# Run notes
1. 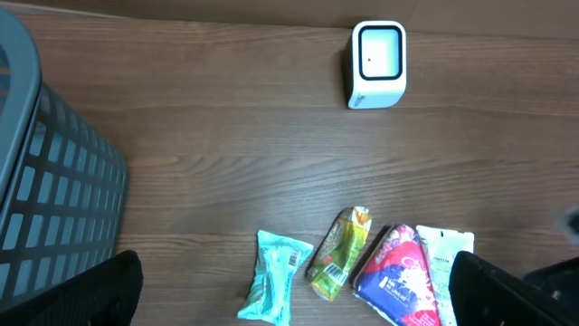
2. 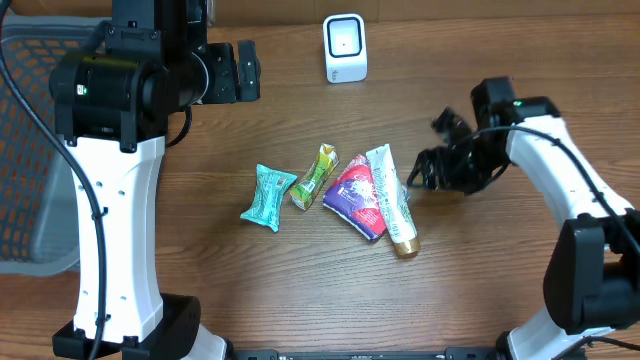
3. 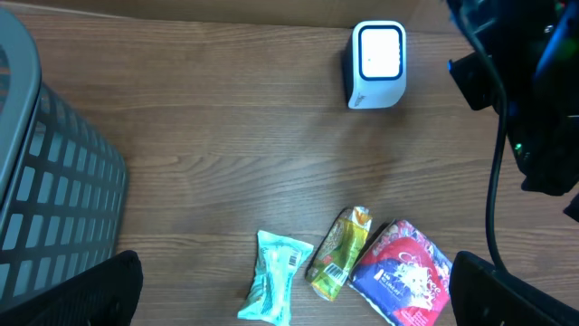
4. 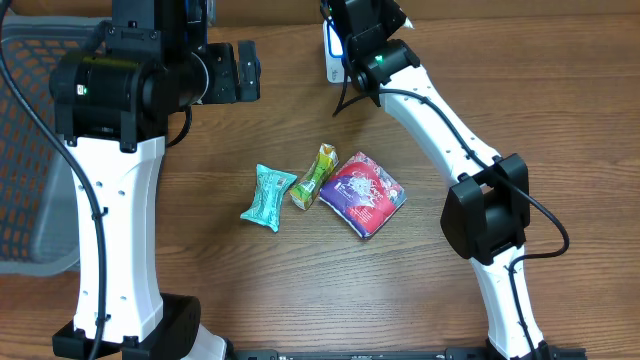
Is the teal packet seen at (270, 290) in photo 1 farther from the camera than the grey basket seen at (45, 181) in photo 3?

yes

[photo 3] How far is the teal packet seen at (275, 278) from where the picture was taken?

416 millimeters

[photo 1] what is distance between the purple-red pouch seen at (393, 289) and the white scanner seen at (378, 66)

335 millimeters

